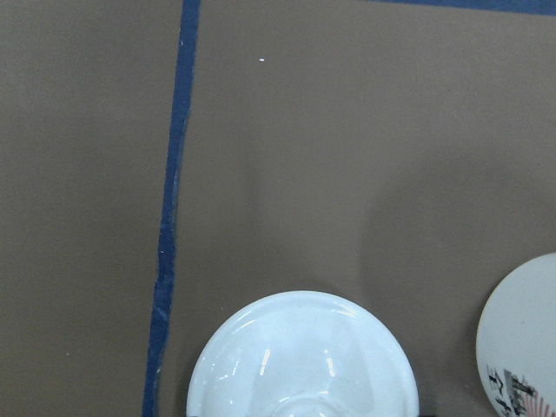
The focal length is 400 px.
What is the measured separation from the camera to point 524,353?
15.9 cm

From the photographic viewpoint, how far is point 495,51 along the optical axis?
0.714 feet

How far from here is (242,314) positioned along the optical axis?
7.68 inches

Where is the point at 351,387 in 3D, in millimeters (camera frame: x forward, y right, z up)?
(189, 34, -83)

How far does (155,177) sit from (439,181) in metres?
0.149

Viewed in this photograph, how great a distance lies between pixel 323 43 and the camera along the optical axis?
21.8 centimetres

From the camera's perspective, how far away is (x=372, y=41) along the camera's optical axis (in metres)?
0.218

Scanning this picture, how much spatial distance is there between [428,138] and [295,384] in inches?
5.58

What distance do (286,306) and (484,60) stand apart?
168mm

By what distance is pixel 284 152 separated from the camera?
213mm

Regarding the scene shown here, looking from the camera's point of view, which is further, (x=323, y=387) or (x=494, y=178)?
(x=494, y=178)

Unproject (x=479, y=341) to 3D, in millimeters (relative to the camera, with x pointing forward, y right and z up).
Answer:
(195, 97, -64)

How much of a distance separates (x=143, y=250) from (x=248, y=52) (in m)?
0.119

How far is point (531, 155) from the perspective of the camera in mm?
213

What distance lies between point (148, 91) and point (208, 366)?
0.145 meters

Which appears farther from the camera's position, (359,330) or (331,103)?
(331,103)

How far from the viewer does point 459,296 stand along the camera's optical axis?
8.14 inches

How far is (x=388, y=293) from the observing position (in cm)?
20.7

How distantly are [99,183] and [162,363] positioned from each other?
0.323 ft

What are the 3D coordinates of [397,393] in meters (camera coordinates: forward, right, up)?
(0.188, 0.056, -0.085)
